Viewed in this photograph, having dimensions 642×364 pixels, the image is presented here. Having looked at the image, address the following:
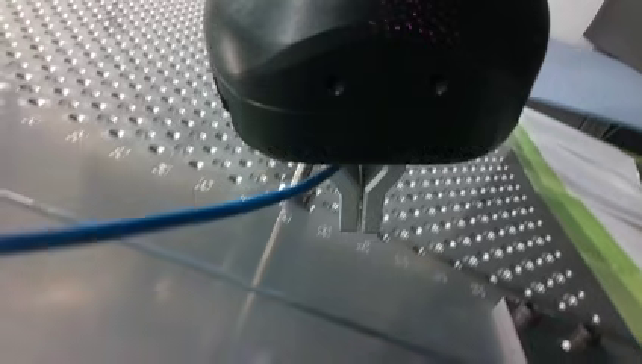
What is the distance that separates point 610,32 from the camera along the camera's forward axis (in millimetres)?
1264

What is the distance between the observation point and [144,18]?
39.5 centimetres

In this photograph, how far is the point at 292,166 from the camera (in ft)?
0.862

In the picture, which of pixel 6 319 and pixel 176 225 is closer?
pixel 6 319

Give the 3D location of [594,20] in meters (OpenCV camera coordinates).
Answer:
(0.770, -0.505, 1.324)

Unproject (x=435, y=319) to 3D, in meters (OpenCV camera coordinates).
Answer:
(0.045, 0.051, 0.192)

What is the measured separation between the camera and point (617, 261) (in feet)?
1.062

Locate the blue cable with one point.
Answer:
(152, 222)

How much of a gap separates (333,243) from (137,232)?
85 millimetres

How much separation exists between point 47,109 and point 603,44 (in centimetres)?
144.5

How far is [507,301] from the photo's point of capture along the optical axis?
216mm

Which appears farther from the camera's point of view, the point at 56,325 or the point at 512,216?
the point at 512,216

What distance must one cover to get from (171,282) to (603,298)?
0.792 feet

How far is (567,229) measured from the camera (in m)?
0.341

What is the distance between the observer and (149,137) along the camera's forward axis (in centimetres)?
23.4

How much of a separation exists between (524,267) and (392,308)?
0.113m

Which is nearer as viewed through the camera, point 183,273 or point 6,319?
point 6,319

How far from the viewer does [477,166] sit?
39.4cm
